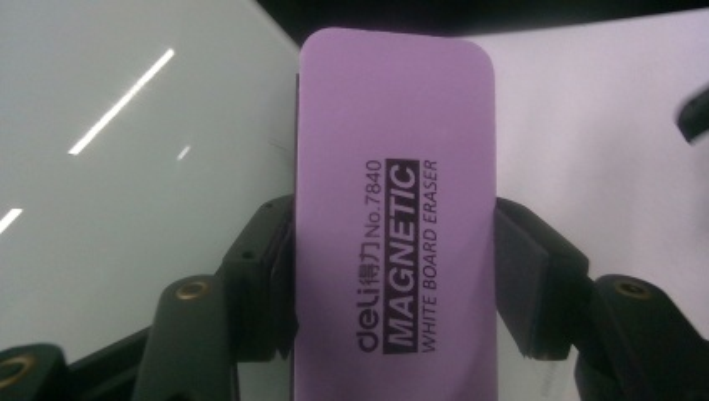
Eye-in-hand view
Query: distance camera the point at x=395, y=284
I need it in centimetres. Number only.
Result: 8.6
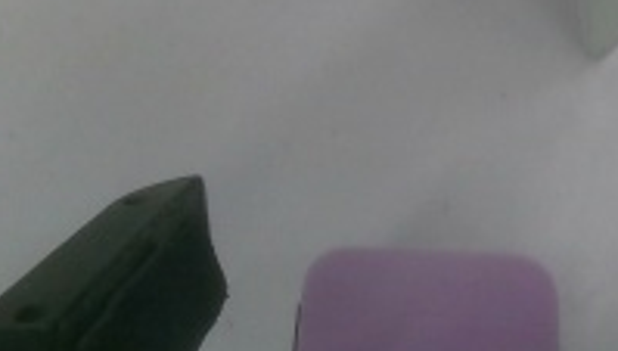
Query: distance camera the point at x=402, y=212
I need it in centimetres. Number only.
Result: 16.8
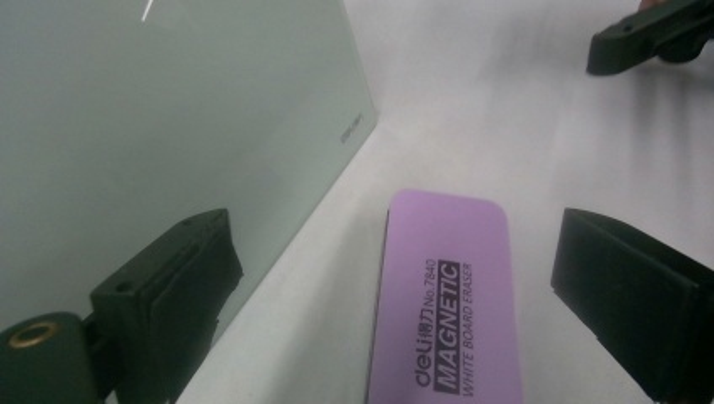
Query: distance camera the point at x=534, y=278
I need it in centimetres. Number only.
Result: 17.2
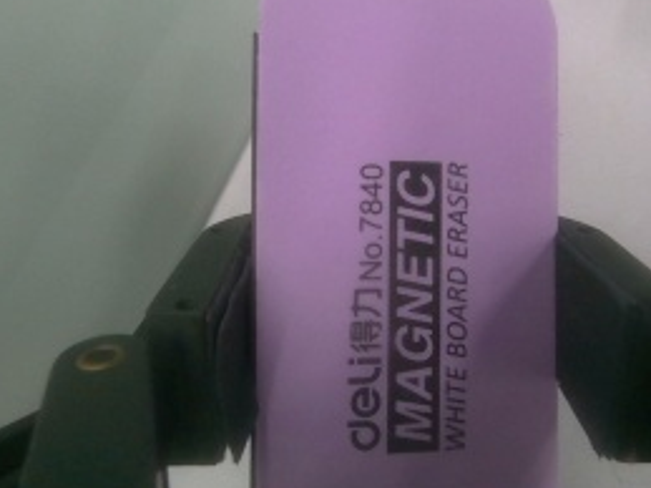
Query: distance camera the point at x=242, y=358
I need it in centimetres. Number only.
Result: 8.1
